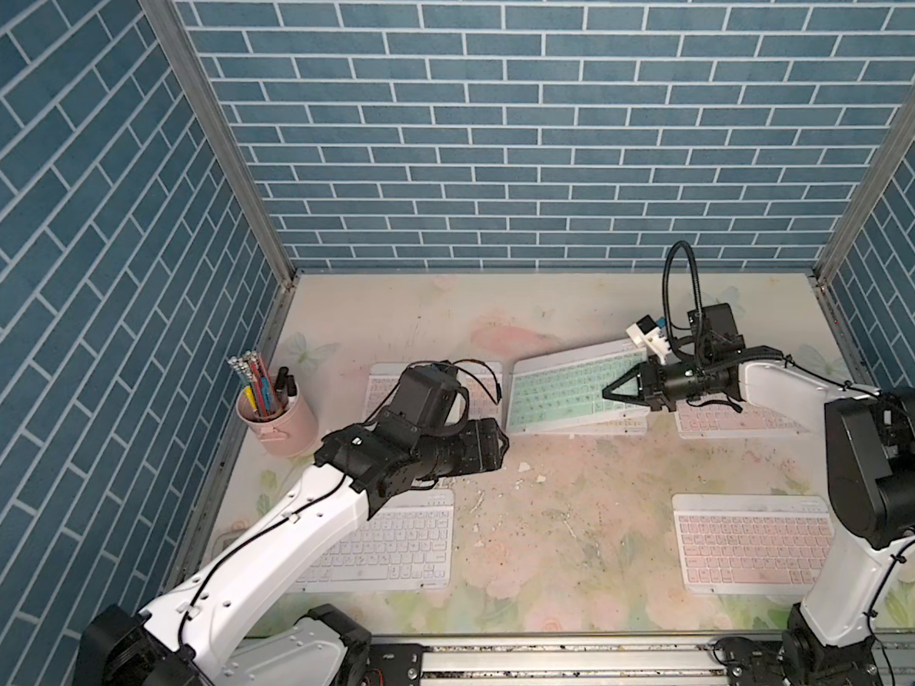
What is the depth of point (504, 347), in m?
1.114
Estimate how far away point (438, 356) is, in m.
1.093
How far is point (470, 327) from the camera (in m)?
1.150
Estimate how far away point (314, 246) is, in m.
1.225
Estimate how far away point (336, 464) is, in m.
0.537
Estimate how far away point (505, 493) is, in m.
0.921
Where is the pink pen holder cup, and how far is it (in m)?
(292, 433), 0.908 m
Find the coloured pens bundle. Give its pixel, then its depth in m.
(267, 398), 0.884 m
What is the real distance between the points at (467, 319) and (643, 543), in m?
0.538
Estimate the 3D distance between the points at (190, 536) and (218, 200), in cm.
57.8
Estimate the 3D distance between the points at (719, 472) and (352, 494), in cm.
65.4
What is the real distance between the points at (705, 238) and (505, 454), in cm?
69.8
